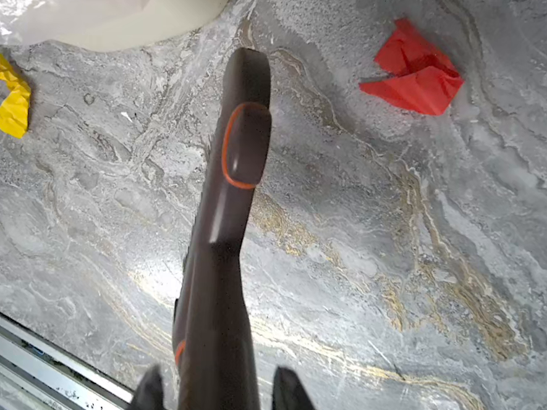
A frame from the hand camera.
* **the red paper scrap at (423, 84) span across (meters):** 0.061
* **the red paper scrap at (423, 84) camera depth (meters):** 0.288
